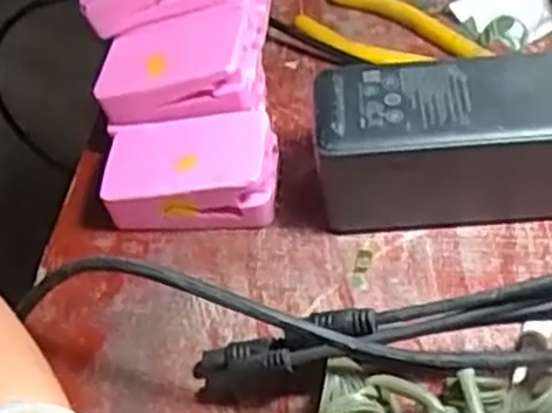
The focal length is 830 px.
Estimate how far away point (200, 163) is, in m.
0.351
